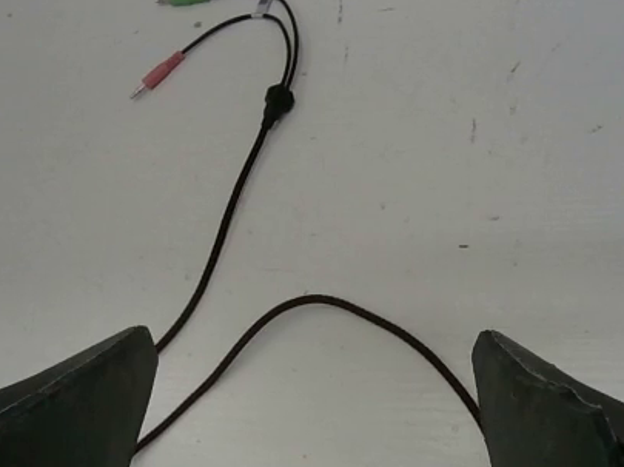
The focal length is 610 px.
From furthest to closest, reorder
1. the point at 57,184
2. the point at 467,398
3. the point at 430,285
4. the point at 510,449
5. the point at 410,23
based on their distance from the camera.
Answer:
the point at 57,184
the point at 410,23
the point at 430,285
the point at 467,398
the point at 510,449

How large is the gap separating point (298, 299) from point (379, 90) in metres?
0.14

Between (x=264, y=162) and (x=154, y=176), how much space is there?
0.265ft

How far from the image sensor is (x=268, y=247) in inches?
13.92

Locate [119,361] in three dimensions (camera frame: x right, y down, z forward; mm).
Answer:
(-41, 27, 127)

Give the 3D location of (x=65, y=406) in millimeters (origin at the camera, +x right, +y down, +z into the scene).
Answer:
(-42, 29, 102)

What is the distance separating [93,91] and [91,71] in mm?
21

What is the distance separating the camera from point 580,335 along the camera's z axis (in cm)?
27.1

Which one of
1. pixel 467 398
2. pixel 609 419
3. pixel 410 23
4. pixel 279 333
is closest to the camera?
pixel 609 419

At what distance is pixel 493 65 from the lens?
0.34 metres

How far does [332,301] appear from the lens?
322mm

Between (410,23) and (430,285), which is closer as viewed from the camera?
(430,285)

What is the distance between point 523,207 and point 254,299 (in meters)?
0.15

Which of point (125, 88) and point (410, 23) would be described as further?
point (125, 88)

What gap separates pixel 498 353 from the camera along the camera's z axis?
0.420ft

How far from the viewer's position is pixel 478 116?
33.6cm

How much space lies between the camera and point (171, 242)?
1.255 feet

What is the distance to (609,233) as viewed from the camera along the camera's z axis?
284mm

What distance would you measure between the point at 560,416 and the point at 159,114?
1.265 ft

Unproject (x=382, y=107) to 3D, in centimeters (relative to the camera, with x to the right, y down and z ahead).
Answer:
(4.2, -7.4, 36.2)

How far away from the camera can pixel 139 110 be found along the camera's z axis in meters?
0.44

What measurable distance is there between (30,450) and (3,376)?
34.5 cm
